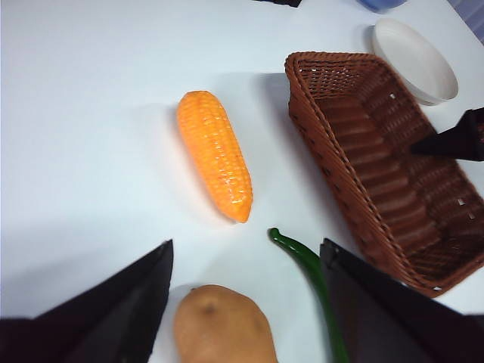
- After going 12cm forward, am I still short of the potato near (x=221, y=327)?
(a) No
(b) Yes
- a
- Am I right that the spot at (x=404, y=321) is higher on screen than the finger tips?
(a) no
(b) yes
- a
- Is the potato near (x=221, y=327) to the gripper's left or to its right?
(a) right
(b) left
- b
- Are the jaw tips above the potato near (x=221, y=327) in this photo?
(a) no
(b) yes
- b
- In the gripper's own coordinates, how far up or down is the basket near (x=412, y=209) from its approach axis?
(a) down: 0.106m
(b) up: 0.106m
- a
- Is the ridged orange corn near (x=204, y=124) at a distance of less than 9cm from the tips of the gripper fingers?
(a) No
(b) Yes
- a
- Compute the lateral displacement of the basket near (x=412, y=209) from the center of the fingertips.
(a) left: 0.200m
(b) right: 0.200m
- b
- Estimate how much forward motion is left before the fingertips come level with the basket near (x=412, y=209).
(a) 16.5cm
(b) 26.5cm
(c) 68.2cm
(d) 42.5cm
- b
